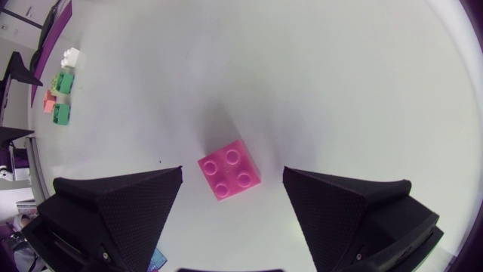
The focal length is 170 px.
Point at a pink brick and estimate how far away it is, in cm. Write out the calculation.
Pixel: (229, 170)
Edge pixels: (218, 148), (240, 192)
Size in pixels = √((240 − 218)² + (192 − 148)²) = 49 px
Real size ≈ 3.1 cm
Depth = focal length × real size / size in pixels = 170 × 3.1 / 49 = 10.8 cm
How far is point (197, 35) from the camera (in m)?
0.135
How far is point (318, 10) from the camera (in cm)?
11.8
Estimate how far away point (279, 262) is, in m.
0.112
